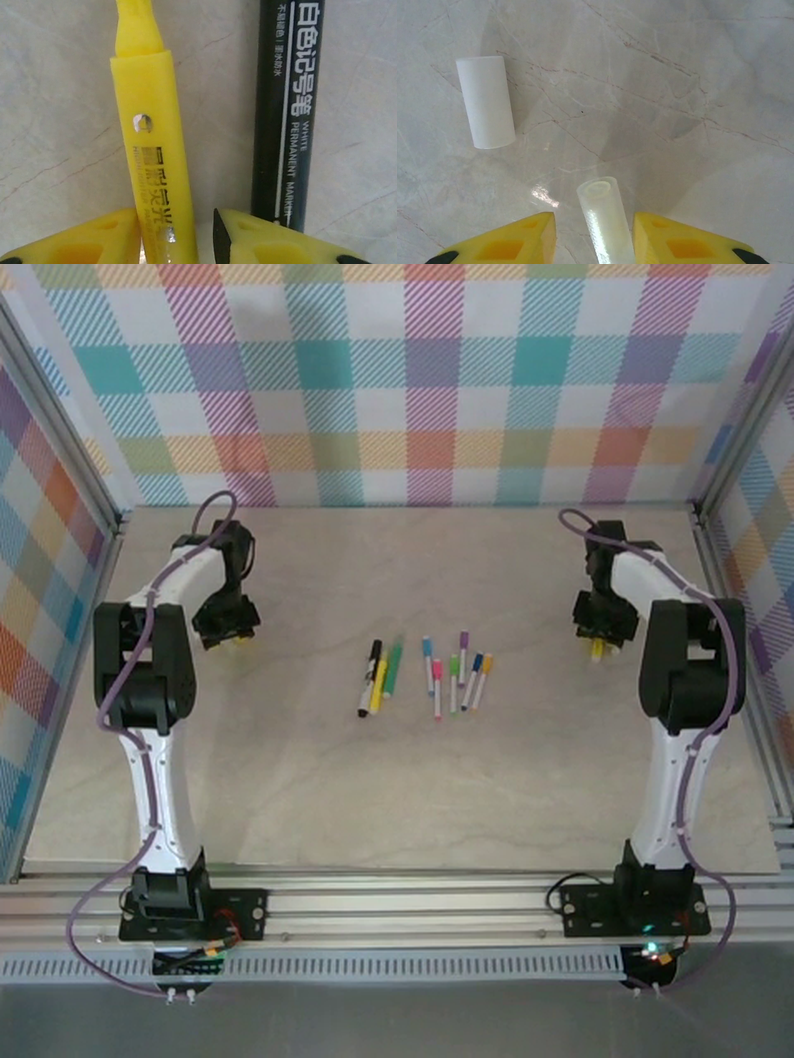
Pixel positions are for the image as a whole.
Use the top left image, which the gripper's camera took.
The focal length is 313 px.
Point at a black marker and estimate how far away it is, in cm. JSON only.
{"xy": [295, 74], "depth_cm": 7.5}
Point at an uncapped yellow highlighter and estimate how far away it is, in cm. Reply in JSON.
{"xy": [148, 154], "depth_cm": 7.6}
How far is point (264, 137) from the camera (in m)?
0.08
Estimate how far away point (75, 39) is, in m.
0.08
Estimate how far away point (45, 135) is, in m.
0.09
